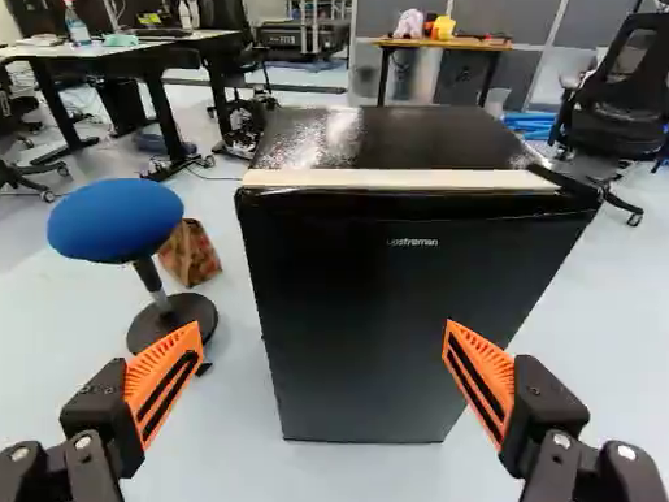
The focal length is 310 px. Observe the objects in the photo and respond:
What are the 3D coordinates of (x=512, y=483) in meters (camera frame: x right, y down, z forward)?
(0.463, 0.605, 0.793)

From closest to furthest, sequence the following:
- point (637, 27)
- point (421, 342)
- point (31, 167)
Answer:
point (421, 342) < point (637, 27) < point (31, 167)

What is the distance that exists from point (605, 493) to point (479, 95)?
3180 millimetres

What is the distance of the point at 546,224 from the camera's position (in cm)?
40.6

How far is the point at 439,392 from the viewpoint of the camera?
26.74 inches

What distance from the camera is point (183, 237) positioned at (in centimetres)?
118.7

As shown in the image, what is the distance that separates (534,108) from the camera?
2912 millimetres

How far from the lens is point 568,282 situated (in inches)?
54.64

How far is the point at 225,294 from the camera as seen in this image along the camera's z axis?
1.284 metres

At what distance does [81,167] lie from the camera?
225.6 cm

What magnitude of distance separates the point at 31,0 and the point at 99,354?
3975 millimetres

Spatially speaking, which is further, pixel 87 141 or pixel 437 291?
pixel 87 141

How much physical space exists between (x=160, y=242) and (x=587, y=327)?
58.97 inches

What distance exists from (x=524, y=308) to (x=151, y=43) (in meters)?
1.958

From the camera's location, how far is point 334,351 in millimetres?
576

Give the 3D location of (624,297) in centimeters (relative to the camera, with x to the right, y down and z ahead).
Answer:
(122.2, 19.6, 133.3)

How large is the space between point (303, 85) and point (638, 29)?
143.75 inches

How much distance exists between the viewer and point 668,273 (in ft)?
4.825

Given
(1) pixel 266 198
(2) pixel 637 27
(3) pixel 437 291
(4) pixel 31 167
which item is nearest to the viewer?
(1) pixel 266 198

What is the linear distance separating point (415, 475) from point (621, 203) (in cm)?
194.6

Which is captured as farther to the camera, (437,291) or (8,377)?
(8,377)

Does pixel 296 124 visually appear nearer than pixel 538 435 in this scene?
No

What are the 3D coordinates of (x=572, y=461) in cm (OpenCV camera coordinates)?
(7.6, 6.7, 9.8)
